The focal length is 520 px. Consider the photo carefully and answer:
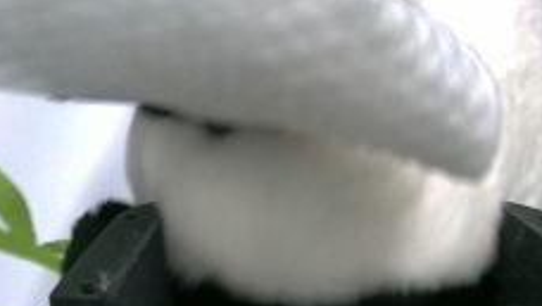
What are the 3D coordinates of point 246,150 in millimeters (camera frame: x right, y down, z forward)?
(-5, 0, 108)

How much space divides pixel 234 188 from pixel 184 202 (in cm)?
1.7

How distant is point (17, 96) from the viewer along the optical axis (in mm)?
327

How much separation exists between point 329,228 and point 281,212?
10 mm

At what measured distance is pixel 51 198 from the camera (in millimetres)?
276

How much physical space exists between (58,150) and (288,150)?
227mm

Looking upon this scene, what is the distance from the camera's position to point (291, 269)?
102mm

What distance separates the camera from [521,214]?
0.289ft

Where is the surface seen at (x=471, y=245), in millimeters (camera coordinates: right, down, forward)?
(35, 16, 88)

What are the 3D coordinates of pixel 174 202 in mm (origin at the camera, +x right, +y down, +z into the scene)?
(-17, 9, 93)

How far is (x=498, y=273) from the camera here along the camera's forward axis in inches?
3.58

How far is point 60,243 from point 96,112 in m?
0.088

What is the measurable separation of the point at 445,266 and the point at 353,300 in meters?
0.019

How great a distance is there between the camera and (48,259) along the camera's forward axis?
0.252 metres

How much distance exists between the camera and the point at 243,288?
0.088m

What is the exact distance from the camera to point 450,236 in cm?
8.8

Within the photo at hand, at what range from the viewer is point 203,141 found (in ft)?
0.361
